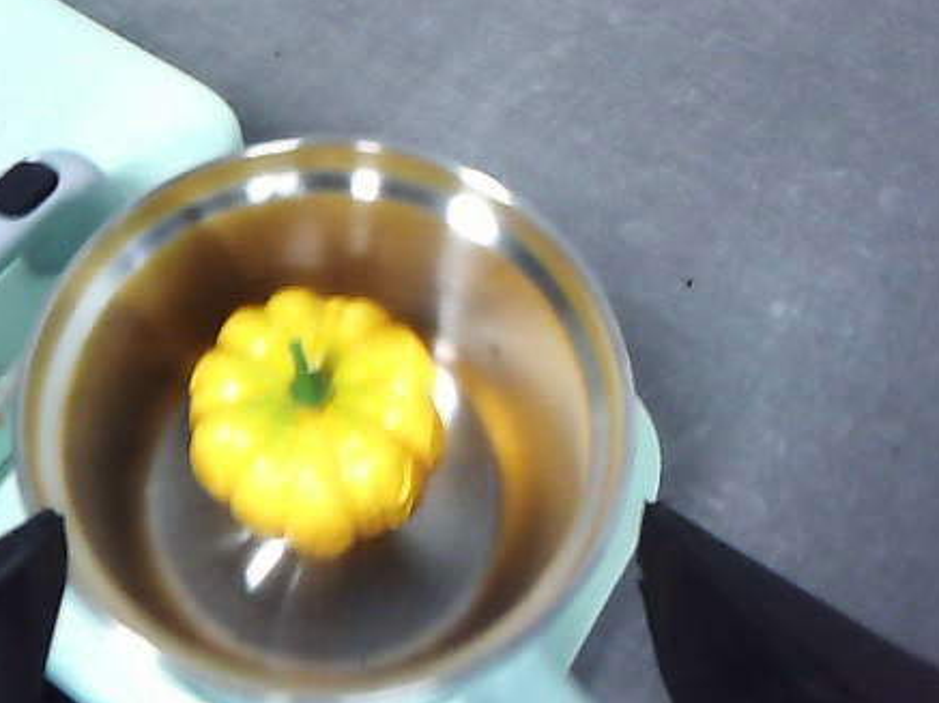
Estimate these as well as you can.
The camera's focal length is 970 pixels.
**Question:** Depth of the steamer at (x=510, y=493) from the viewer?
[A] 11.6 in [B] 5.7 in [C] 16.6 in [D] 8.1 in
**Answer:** A

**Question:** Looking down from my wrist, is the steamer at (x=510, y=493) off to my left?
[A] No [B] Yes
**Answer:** A

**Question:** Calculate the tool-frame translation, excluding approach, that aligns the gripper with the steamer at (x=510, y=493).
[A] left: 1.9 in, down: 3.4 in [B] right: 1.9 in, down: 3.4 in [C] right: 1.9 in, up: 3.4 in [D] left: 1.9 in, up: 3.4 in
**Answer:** B

